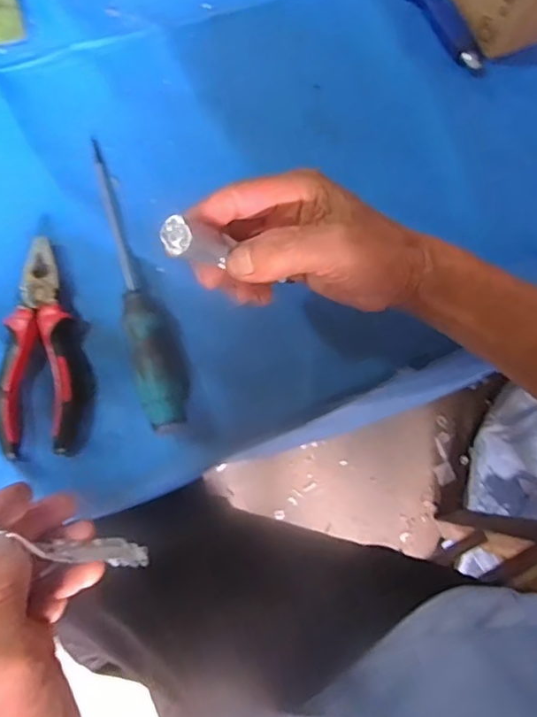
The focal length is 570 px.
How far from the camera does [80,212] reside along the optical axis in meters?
0.453

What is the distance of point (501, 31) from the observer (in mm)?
444

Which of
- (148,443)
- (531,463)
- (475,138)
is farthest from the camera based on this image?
(531,463)

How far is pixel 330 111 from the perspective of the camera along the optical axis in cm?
46.8

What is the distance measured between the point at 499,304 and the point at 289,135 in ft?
0.786

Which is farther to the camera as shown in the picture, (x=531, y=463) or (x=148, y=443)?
(x=531, y=463)

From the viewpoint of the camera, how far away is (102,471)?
40.6cm

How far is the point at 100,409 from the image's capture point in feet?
1.382

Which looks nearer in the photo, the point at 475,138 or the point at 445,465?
the point at 475,138

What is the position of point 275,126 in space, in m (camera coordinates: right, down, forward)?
(0.006, -0.194, 0.466)

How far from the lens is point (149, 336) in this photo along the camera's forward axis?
16.08 inches

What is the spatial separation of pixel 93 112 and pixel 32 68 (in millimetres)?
69

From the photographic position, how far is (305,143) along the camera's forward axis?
1.519 ft

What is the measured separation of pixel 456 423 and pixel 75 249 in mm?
785

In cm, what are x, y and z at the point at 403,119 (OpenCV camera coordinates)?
(11.4, -20.0, 46.3)

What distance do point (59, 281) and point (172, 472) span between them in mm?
168

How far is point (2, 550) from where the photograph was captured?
0.291m

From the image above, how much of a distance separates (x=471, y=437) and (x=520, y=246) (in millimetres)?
645

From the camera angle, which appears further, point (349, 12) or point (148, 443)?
point (349, 12)

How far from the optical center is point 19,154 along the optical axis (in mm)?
463

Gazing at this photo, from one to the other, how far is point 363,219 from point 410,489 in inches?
30.99

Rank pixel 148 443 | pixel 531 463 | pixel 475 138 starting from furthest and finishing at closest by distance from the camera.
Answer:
pixel 531 463 → pixel 475 138 → pixel 148 443

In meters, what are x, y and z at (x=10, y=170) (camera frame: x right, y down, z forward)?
(-0.207, -0.151, 0.460)
